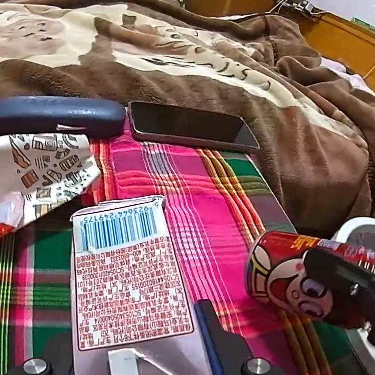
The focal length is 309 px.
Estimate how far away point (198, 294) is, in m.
0.198
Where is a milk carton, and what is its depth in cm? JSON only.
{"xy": [133, 302], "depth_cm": 9.3}
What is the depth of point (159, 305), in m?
0.092
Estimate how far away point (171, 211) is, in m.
0.246
